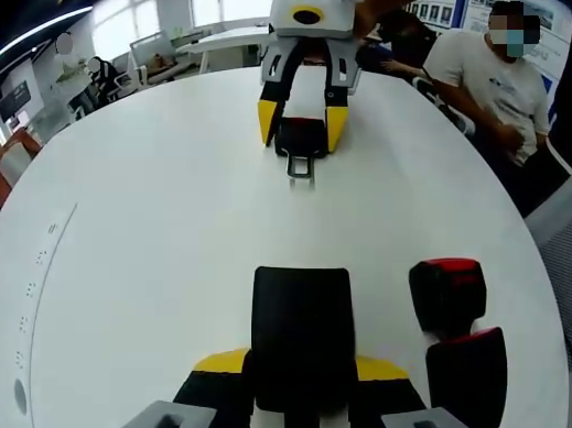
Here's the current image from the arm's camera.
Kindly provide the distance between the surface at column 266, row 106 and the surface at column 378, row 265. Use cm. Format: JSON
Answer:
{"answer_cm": 19.0}
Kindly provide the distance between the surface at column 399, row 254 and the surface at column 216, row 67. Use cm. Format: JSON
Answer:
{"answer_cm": 244.8}
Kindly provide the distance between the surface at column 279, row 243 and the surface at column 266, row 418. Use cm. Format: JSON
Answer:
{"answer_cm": 11.4}
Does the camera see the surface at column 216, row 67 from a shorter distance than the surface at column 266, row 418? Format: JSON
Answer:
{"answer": false}
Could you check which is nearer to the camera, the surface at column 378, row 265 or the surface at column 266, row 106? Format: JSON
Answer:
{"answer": "surface at column 378, row 265"}
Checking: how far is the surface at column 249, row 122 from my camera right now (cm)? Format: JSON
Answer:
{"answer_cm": 28.4}
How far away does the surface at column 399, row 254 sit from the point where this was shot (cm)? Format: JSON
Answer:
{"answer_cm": 15.7}
